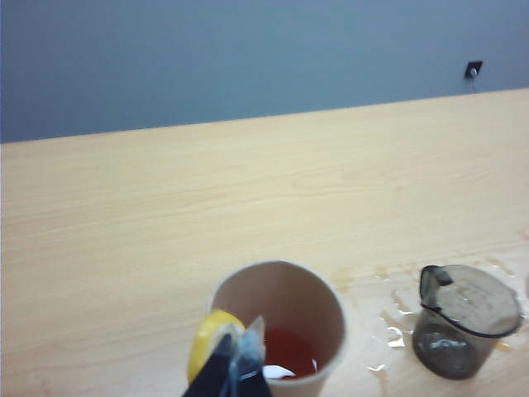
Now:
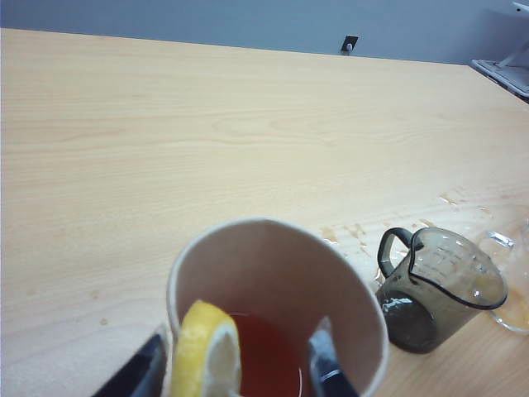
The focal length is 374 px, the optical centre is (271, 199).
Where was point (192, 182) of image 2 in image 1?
[269, 231]
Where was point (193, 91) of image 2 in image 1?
[279, 156]
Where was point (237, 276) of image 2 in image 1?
[269, 300]
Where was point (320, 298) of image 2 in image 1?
[322, 317]
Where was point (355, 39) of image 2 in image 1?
[479, 64]
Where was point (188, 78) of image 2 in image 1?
[276, 146]
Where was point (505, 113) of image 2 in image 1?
out of view
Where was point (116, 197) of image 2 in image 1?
[214, 245]
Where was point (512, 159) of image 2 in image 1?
out of view
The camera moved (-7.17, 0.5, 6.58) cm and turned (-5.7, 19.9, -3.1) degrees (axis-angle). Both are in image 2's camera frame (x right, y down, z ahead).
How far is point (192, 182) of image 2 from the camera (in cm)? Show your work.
Same point in image 1: (269, 231)
Lens distortion: small
Without the rotation = (269, 231) rotated by (5.7, -19.9, 3.1) degrees = (133, 190)
Parallax in x = 133 - 192 = -59 px
Pixels from centre = 133 - 271 = -138 px
Depth = (focal length · move right - pixels from centre · move ahead) / parallax = (374 · (-7.17) - (-138) · 6.58) / (-59) = (-2681.58 - (-908.04)) / (-59) = -1773.54 / (-59) = 30.1 cm
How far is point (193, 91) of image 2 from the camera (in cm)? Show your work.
Same point in image 1: (279, 156)
Lens distortion: small
Without the rotation = (279, 156) rotated by (5.7, -19.9, 3.1) degrees = (147, 111)
Parallax in x = 147 - 193 = -46 px
Pixels from centre = 147 - 271 = -124 px
Depth = (focal length · move right - pixels from centre · move ahead) / parallax = (374 · (-7.17) - (-124) · 6.58) / (-46) = (-2681.58 - (-815.92)) / (-46) = -1865.66 / (-46) = 40.6 cm
